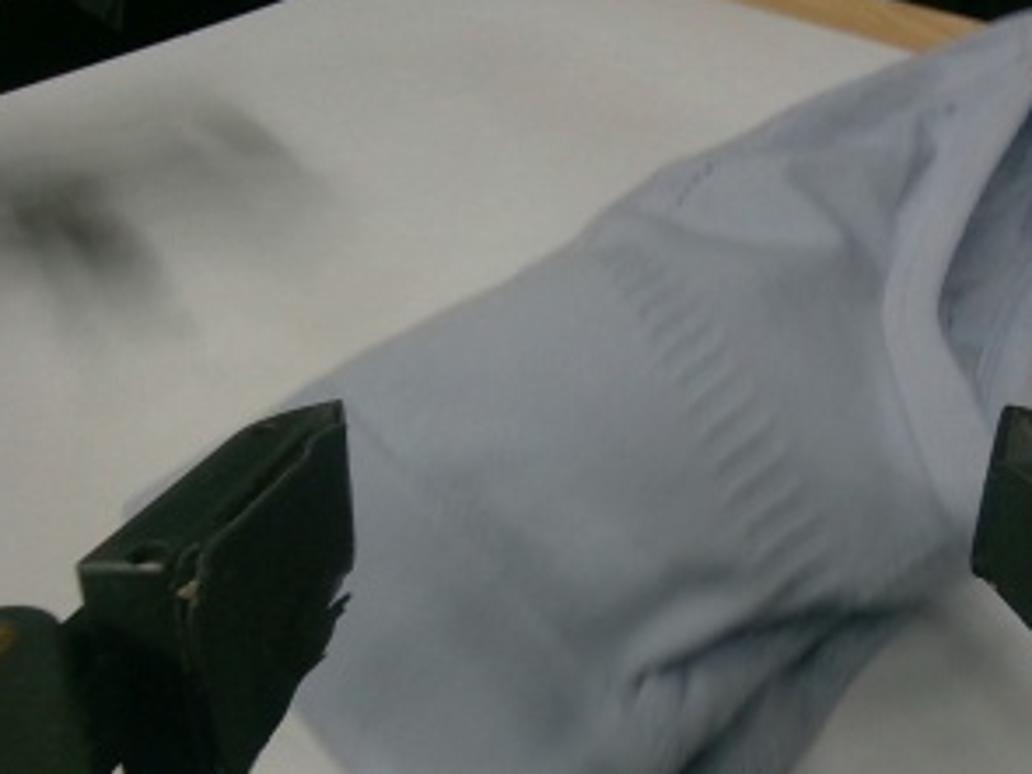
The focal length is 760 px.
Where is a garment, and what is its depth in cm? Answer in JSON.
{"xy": [781, 397], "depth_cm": 16.4}
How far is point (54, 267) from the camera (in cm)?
32.8
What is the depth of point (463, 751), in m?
0.158
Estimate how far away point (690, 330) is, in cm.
17.3
